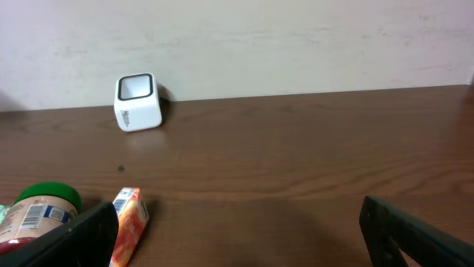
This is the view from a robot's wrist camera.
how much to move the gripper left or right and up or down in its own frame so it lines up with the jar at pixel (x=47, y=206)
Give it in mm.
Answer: 197 mm left, then 102 mm down
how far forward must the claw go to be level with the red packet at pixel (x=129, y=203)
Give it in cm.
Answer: 12.9 cm
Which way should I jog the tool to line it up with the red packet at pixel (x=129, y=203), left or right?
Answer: left
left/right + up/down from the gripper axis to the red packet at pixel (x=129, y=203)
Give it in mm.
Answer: 114 mm left, then 104 mm down
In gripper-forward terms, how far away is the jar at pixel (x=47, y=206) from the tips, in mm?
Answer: 121 mm
